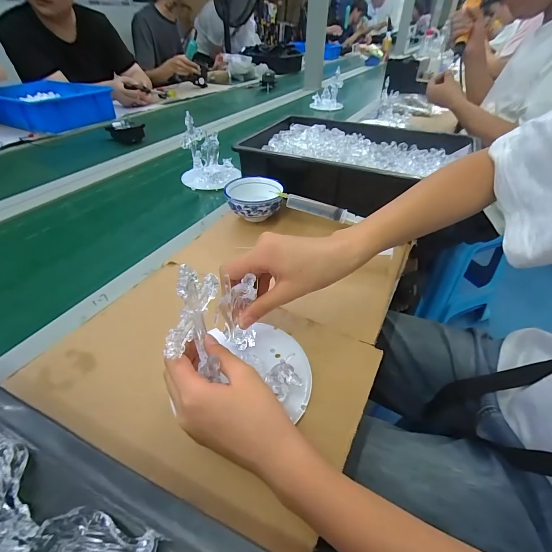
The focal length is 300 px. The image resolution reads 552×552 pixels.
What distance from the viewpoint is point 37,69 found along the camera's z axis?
1.36 metres

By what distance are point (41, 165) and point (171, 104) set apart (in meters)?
0.64

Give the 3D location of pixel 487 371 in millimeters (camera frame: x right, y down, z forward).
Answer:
(292, 132, 420)

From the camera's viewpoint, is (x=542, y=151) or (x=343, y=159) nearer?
(x=542, y=151)

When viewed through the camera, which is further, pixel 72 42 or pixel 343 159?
pixel 72 42

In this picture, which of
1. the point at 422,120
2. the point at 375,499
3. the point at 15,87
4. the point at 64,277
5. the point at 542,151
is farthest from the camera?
the point at 15,87

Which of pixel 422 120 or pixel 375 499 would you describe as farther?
pixel 422 120

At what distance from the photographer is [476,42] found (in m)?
0.91

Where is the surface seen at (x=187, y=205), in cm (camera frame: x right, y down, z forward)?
(-17.7, -13.9, 60.6)

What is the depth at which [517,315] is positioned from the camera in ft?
4.14

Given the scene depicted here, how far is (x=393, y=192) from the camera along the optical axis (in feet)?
1.61

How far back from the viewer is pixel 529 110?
68.2cm

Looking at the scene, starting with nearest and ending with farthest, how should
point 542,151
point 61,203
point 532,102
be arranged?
point 542,151
point 61,203
point 532,102

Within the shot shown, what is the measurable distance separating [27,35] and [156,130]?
65.7cm

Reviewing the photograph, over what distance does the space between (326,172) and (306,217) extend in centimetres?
7.8

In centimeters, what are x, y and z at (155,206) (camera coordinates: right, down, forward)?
(-23.8, -13.7, 60.1)

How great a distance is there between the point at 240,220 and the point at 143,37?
82.75 inches

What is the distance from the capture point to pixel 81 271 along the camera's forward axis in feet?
1.47

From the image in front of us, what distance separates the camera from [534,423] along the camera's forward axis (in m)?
0.32

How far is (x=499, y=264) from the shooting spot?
1.13 m

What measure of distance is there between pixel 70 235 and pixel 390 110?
93.9 cm

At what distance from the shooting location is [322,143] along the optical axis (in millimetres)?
650

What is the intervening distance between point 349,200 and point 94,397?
45.0cm
